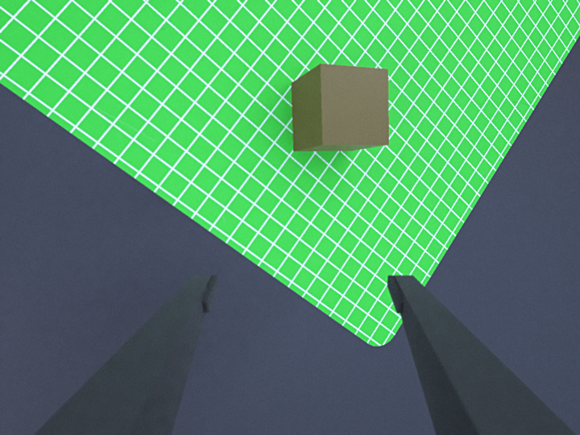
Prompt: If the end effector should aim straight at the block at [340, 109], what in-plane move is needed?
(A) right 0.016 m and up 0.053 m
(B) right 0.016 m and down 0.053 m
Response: A

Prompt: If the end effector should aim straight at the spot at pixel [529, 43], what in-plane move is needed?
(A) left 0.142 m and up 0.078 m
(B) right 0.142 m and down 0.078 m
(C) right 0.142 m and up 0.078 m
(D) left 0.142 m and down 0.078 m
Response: C

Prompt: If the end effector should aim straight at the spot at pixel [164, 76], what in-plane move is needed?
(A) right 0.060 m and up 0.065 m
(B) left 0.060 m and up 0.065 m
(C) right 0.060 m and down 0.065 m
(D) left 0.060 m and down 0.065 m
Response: B

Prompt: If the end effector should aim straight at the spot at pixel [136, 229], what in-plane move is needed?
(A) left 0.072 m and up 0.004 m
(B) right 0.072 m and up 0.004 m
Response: A

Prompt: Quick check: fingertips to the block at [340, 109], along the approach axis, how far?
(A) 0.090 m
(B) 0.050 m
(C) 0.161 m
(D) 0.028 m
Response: B

